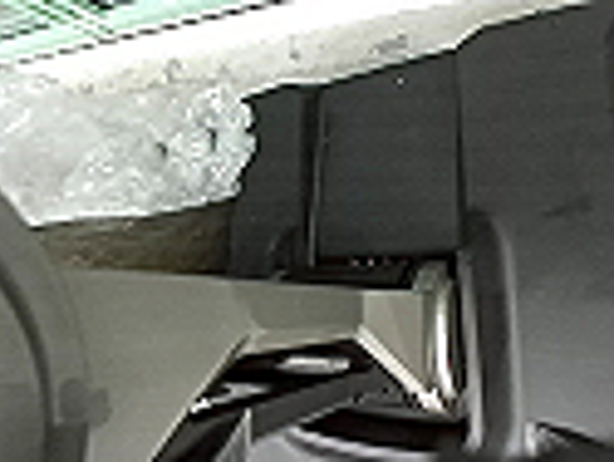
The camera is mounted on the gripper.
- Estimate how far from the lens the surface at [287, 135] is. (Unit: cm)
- 51.8 centimetres.
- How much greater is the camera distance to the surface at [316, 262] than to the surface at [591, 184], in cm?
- 13.4 centimetres.
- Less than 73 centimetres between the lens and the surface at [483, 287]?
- Yes.
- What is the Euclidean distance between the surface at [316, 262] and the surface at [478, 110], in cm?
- 23.1 centimetres.
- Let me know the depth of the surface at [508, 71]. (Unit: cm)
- 40.0 centimetres.
